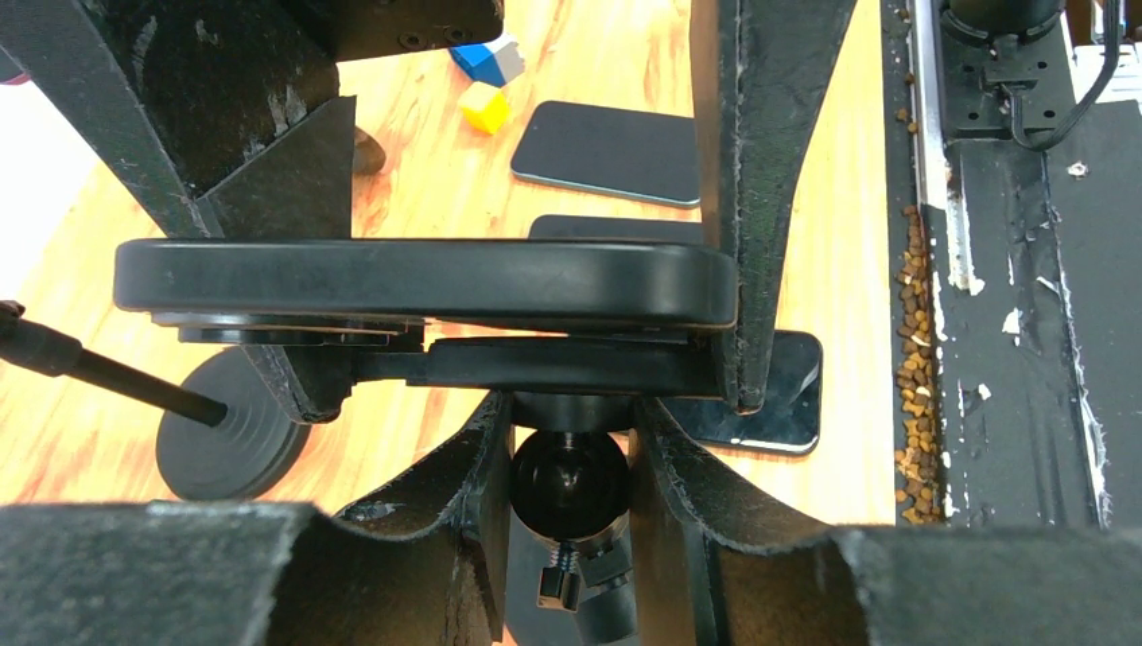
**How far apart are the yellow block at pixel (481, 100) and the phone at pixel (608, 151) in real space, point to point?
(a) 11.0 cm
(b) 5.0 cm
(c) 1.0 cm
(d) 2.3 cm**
(a)

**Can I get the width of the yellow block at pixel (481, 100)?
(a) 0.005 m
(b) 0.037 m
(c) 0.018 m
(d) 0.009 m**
(b)

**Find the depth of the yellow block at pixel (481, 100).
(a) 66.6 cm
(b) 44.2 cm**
(b)

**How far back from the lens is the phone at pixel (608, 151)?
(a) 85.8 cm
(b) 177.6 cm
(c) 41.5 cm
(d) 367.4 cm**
(c)

